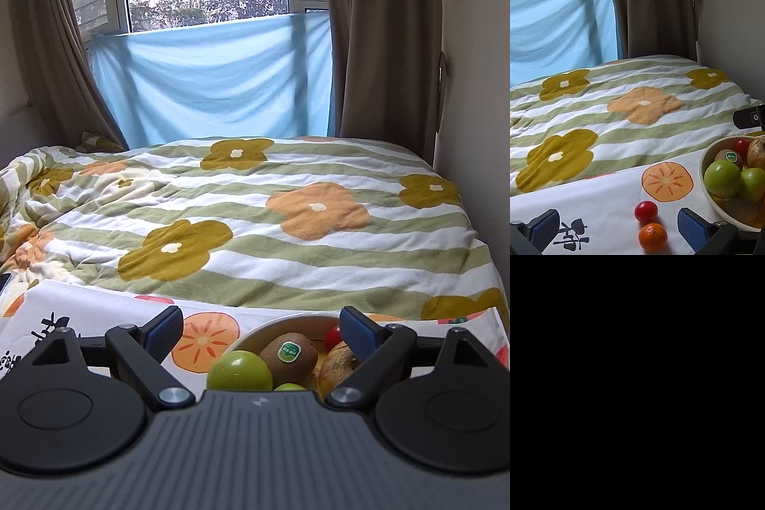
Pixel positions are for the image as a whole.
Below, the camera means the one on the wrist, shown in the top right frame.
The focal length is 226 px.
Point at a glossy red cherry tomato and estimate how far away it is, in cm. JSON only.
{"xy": [645, 211], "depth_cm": 29.8}
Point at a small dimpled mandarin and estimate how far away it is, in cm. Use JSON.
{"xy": [652, 237], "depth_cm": 26.3}
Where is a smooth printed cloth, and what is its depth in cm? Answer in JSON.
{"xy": [604, 193], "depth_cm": 35.5}
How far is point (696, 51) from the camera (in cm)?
134.8
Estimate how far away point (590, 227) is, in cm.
31.3
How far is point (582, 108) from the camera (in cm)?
90.1
